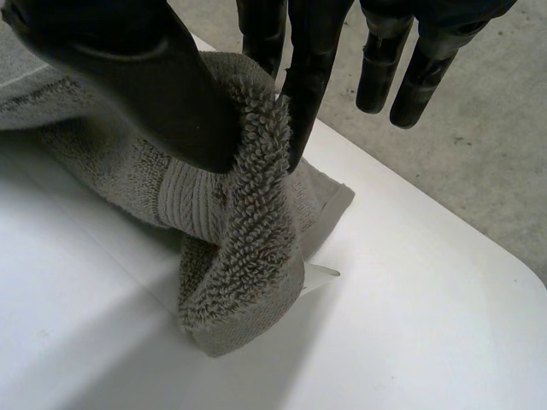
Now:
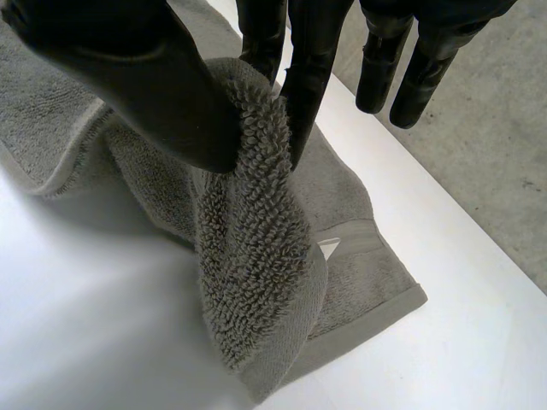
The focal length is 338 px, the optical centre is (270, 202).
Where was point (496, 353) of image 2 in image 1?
[480, 315]
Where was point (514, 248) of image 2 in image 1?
[461, 206]
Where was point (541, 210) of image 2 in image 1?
[476, 163]
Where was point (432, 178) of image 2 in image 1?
[367, 155]
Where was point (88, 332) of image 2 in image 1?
out of view
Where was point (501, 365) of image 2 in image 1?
[488, 326]
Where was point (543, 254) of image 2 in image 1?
[488, 206]
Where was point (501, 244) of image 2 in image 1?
[448, 206]
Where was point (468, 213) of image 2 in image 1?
[410, 182]
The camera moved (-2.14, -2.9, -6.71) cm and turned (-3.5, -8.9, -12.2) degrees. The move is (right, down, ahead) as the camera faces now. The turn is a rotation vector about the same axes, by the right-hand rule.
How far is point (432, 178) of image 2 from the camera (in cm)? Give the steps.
In image 1: (367, 155)
Lens distortion: small
Corrected for the turn = (367, 155) rotated by (3.5, 8.9, 12.2) degrees = (439, 159)
Disparity in y = 159 - 178 = -19 px
Pixels from centre = 159 - 202 = -43 px
Depth = (focal length · move down - pixels from centre · move ahead) / disparity = (338 · (-2.9) - (-43) · (-6.71)) / (-19) = (-980.2 - 288.53) / (-19) = -1268.73 / (-19) = 66.8 cm
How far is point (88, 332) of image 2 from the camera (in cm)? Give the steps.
In image 1: out of view, so can't triangulate
Depth by eye ≈ 17.8 cm
